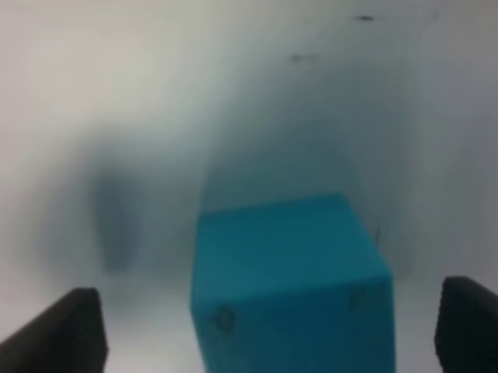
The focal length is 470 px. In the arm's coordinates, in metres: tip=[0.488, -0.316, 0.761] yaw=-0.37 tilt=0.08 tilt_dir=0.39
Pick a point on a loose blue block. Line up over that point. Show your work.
Loose blue block: at (292, 280)
Spot straight below the gripper: (265, 309)
Offset right in the picture ~ 0.003 m
Offset up in the picture ~ 0.022 m
Picture right, in the arm's axes = (cos(yaw), sin(yaw)) = (cos(-0.37), sin(-0.37)) = (0.932, -0.362)
Picture up, in the arm's axes = (-sin(yaw), cos(yaw)) = (0.362, 0.932)
Move = offset right * picture right + offset up * picture up = 0.003 * (0.932, -0.362) + 0.022 * (0.362, 0.932) = (0.011, 0.019) m
Target = tip + move = (0.488, -0.316) + (0.011, 0.019) = (0.499, -0.297) m
Distance to move = sqrt(0.011**2 + 0.019**2) = 0.022 m
Lined up before the move (within 0.02 m)? 0.022 >= 0.02, so no
